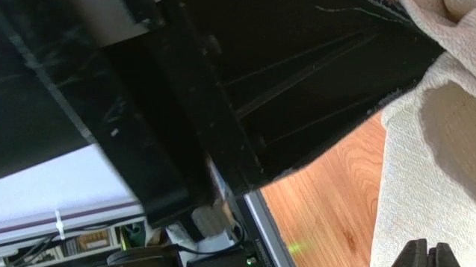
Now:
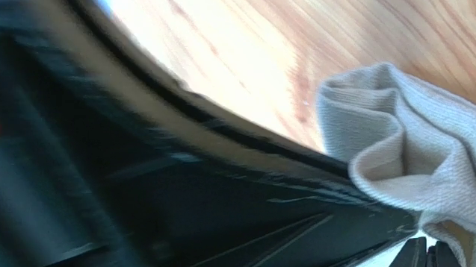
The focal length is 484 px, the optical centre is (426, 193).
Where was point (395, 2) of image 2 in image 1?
out of view
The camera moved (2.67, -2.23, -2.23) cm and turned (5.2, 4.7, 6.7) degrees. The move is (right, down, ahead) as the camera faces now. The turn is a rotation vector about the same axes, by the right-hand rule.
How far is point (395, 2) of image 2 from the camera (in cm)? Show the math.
Same point in image 1: out of view, so can't triangulate
Depth by eye: about 16.6 cm
